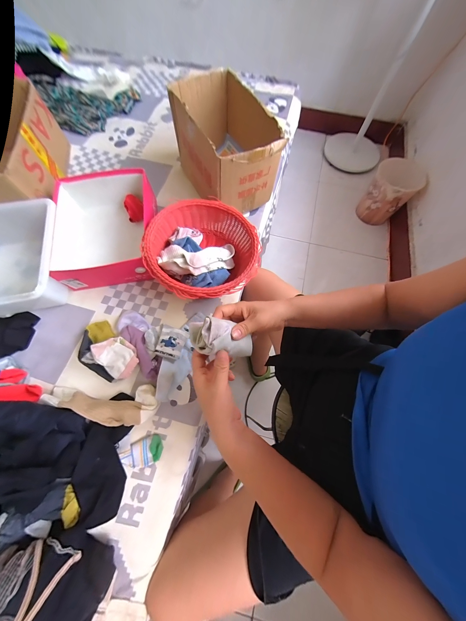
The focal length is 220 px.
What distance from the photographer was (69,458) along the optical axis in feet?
1.387

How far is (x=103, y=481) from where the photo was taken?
41.8 cm

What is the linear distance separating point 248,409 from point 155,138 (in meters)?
1.120

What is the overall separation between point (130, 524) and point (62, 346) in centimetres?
41.2

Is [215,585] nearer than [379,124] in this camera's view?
Yes

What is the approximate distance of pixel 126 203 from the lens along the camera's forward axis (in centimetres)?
63.6

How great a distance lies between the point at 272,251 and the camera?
4.082 ft

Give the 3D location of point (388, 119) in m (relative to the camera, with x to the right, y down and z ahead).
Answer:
(0.959, -1.180, 1.330)

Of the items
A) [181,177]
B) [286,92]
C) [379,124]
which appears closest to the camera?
[181,177]

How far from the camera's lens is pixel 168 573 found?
0.375 m

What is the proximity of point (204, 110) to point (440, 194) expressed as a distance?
1.202 meters

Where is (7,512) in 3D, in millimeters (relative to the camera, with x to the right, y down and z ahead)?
(-382, 341, 365)

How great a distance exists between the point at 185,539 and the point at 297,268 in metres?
1.190

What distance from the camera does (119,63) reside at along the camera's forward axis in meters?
0.976

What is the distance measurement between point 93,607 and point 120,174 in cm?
90.6

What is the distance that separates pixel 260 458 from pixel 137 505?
12.25 inches

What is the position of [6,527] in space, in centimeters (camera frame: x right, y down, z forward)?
(-38.1, 36.4, 36.2)

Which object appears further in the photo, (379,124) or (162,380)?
(379,124)

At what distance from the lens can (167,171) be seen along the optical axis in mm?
789

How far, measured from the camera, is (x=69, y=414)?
0.427 metres

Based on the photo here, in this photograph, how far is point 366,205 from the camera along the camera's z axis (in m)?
1.167

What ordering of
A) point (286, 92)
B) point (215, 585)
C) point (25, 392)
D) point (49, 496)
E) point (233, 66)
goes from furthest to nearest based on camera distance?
point (233, 66) > point (286, 92) > point (25, 392) > point (49, 496) > point (215, 585)

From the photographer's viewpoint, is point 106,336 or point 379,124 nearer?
point 106,336
